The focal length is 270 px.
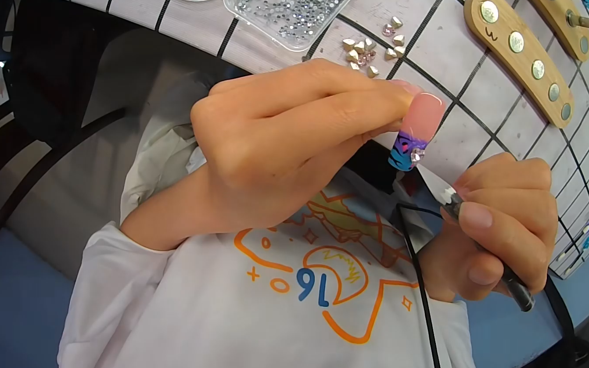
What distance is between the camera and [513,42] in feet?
0.294

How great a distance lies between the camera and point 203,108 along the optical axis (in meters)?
0.087

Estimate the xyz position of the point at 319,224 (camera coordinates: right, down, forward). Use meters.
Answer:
(0.025, 0.041, 0.269)

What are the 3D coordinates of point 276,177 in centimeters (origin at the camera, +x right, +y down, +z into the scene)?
(-0.6, -0.2, 8.5)

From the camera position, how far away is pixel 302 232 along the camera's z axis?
251mm

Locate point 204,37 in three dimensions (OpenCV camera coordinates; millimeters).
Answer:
(-44, -70, 110)

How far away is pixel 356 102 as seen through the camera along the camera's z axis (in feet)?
0.270

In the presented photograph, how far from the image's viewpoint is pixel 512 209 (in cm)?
7.1

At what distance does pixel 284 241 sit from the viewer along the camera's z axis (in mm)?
229

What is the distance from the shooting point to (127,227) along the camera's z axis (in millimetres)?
237

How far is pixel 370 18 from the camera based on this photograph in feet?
0.338

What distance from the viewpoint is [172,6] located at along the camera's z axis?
0.330 ft
